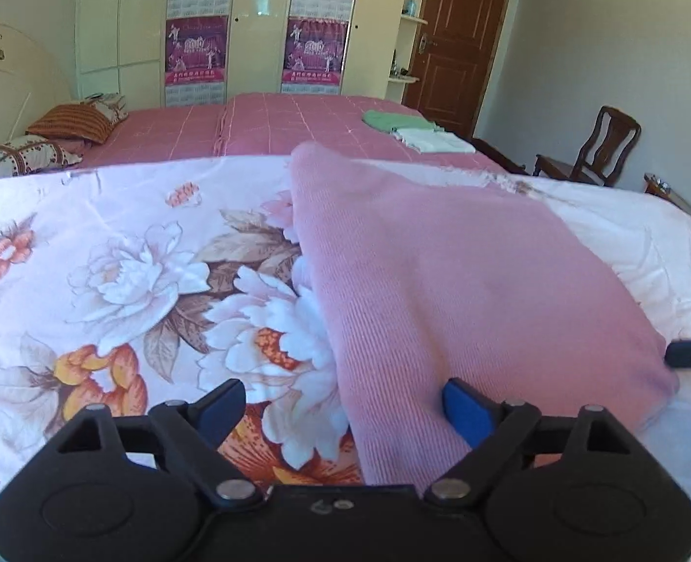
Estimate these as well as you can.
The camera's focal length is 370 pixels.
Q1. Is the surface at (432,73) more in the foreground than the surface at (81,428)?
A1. Nope.

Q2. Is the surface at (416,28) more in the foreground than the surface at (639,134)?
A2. Nope.

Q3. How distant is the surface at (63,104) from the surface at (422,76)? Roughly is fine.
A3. About 2.6 meters.

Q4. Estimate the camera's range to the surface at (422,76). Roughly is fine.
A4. About 2.6 meters.

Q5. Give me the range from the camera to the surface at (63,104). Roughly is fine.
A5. About 1.1 meters.

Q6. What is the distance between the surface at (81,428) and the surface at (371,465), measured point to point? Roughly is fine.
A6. About 0.1 meters.

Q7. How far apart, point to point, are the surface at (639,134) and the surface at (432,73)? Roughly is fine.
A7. About 1.7 meters.

